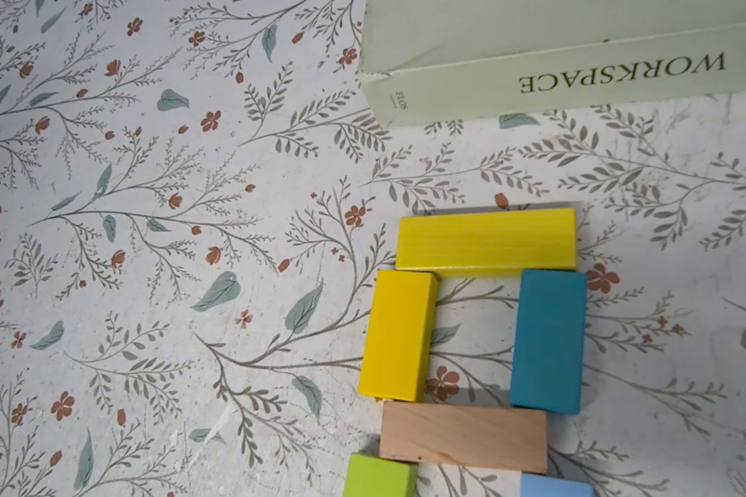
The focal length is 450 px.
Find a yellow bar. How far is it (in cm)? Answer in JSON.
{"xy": [487, 244], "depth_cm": 22.8}
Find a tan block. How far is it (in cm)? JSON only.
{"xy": [428, 432], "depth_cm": 20.9}
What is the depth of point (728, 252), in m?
0.210
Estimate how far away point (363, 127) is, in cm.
28.9
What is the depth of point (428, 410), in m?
0.212
